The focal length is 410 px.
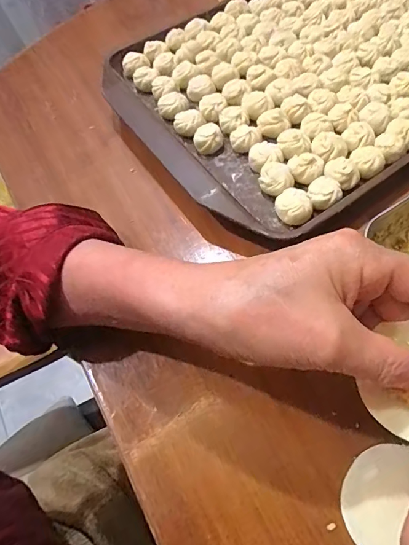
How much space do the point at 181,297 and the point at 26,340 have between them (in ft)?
0.429

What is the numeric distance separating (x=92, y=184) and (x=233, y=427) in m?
0.243

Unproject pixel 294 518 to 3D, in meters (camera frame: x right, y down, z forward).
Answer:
(0.052, 0.138, 0.244)

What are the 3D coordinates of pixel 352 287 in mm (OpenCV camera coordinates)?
(68, 6, 183)

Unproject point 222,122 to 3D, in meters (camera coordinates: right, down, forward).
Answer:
(0.017, -0.138, 0.363)

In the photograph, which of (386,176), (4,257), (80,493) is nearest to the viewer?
(4,257)

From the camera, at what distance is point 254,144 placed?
0.344 m

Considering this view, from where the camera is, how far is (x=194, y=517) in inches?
10.02

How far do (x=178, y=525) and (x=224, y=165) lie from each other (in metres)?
0.262

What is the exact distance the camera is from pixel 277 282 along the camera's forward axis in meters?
0.186

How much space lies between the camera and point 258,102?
0.367 meters

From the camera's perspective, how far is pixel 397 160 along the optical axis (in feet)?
1.030

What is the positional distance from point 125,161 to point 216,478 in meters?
0.272

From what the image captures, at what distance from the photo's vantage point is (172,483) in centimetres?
26.4

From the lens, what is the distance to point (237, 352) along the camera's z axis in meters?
0.190

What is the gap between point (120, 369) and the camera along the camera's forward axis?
0.977ft

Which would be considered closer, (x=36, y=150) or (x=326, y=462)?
(x=326, y=462)

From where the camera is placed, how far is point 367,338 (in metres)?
0.180

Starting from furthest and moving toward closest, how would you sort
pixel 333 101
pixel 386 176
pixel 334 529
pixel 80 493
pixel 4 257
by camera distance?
1. pixel 80 493
2. pixel 333 101
3. pixel 386 176
4. pixel 4 257
5. pixel 334 529

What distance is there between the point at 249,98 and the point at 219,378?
0.827 feet

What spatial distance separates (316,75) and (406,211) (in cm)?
17.5

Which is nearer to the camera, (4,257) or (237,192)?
(4,257)

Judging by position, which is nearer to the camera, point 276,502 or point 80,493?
point 276,502
